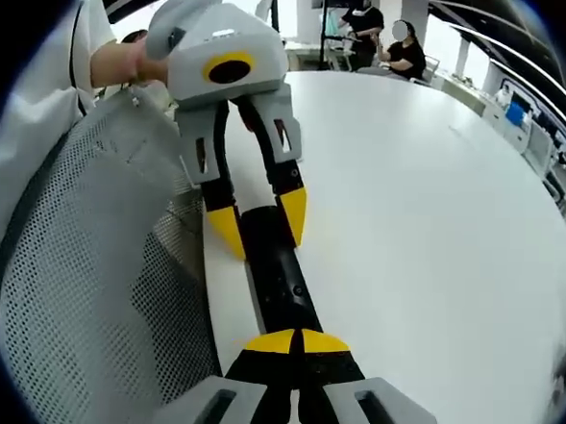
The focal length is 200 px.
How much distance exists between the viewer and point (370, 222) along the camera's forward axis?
0.622ft

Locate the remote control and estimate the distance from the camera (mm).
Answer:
[279,274], 142 mm

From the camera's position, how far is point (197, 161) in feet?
0.44

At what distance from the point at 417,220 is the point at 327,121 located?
0.745ft

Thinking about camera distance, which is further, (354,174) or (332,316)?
(354,174)

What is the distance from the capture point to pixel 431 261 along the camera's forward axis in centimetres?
15.7

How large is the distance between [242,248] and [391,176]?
203mm

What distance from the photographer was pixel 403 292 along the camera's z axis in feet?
0.47

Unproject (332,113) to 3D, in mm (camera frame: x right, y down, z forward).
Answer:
(90, -189, 349)

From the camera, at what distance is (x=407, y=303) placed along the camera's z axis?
0.14 metres

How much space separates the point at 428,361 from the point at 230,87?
9.68 inches

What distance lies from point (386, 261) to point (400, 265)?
14 mm

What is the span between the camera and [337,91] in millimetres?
445

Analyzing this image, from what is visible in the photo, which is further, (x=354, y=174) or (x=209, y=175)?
(x=354, y=174)

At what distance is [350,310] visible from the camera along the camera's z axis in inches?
5.47

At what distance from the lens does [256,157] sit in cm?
26.3

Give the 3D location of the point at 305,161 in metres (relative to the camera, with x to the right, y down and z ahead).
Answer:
(0.028, -0.065, 0.253)

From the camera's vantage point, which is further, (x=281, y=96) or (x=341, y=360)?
(x=281, y=96)
